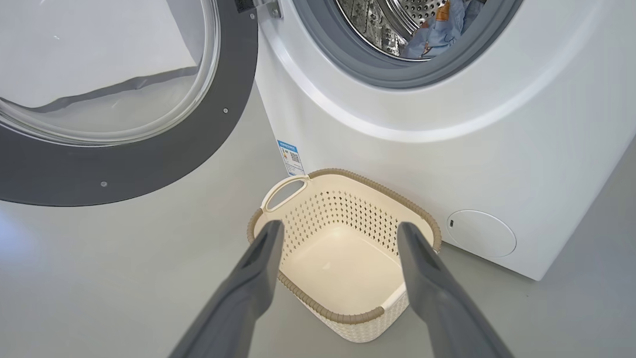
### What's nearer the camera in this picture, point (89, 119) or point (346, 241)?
point (89, 119)

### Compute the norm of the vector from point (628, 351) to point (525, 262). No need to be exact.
~0.16 metres

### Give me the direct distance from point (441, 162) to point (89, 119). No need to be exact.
~0.48 metres

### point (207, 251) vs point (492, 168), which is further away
point (207, 251)

